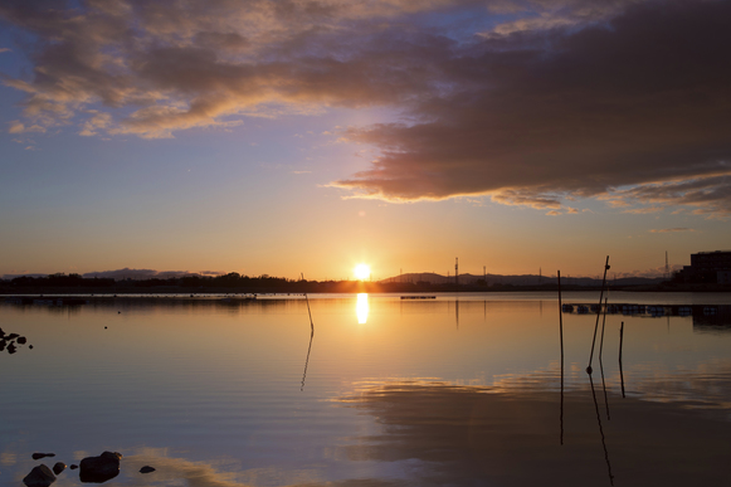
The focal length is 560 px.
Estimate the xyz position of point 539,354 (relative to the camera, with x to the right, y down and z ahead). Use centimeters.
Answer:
(1319, 844, 4260)

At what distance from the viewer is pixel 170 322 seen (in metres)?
75.3

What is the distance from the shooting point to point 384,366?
36118 millimetres

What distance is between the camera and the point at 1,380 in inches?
1241

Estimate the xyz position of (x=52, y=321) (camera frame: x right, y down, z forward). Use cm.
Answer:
(-4392, 1100, 7839)

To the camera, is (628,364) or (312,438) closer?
(312,438)

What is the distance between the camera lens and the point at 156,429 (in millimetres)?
20462

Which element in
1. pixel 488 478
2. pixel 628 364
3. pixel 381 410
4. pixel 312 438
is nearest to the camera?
pixel 488 478

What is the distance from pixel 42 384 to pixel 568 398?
2727cm

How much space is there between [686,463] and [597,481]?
3.43m

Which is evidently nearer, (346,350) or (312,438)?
(312,438)

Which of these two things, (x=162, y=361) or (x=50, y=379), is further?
(x=162, y=361)

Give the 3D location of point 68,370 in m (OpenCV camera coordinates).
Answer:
(-18.71, 8.03, 35.27)

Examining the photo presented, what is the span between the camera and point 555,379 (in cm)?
3132

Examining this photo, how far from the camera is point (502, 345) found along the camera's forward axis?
4873 centimetres

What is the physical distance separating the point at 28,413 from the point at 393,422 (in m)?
15.3

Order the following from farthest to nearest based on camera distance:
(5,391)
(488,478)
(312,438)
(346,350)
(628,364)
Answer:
(346,350)
(628,364)
(5,391)
(312,438)
(488,478)

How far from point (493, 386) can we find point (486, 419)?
7.66 m

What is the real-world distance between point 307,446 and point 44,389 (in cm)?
1819

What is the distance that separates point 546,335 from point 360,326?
2341 cm

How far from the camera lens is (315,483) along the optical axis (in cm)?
1475

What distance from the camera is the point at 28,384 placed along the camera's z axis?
30.5 m

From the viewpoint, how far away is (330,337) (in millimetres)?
56032
